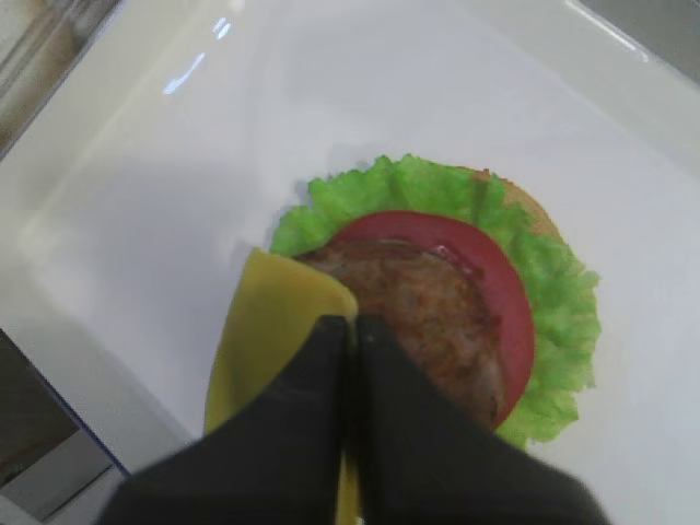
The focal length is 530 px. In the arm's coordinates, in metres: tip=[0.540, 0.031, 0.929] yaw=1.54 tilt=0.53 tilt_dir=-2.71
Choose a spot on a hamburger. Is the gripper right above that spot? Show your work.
Hamburger: pixel (439, 294)
Where the gripper would land: (405, 331)
Offset right in the picture ~ 0.017 m
Offset up in the picture ~ 0.015 m
Picture right, in the arm's axes = (cos(yaw), sin(yaw)) = (cos(1.54), sin(1.54)) = (0.031, 1.000)
Picture up, in the arm's axes = (-sin(yaw), cos(yaw)) = (-1.000, 0.031)
Move = offset right * picture right + offset up * picture up = 0.017 * (0.031, 1.000) + 0.015 * (-1.000, 0.031) = (-0.014, 0.017) m
Target = tip + move = (0.540, 0.031) + (-0.014, 0.017) = (0.526, 0.048) m
Length of the move = sqrt((-0.014)**2 + 0.017**2) = 0.022 m
Lined up (within 0.02 m)? 0.022 >= 0.02, so no
